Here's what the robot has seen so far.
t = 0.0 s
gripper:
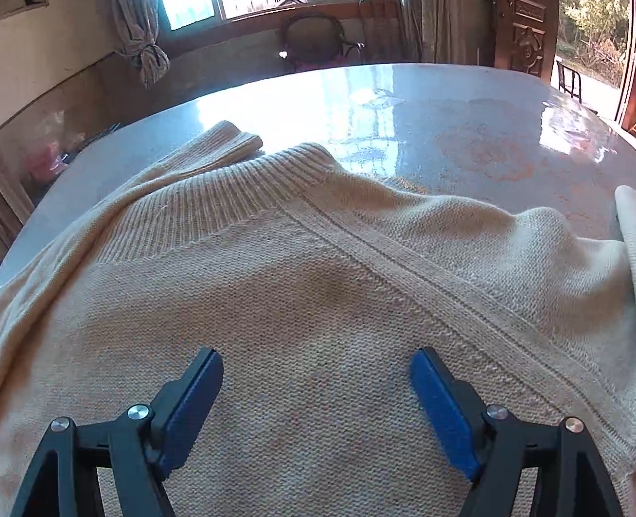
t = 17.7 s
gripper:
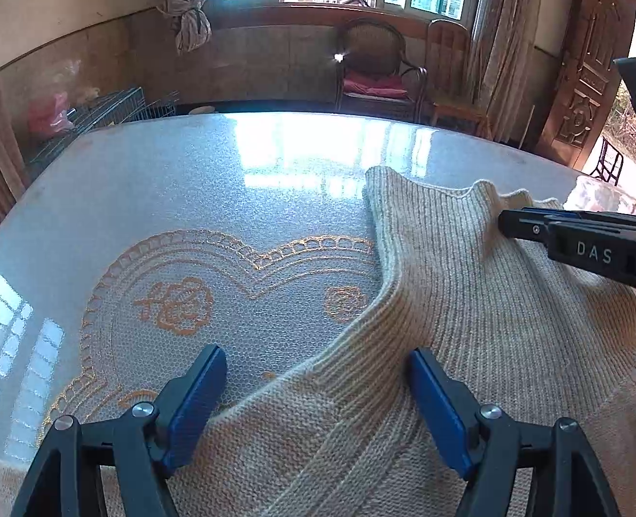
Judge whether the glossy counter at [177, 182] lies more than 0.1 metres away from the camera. yes
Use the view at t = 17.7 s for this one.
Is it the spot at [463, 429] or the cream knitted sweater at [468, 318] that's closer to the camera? spot at [463, 429]
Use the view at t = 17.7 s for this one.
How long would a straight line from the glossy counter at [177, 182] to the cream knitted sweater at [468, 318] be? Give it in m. 0.240
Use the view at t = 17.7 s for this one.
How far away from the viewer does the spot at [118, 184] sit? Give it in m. 0.232
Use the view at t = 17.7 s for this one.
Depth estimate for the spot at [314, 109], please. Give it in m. 2.020
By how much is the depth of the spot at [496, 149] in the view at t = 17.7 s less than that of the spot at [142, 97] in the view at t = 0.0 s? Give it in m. 1.662
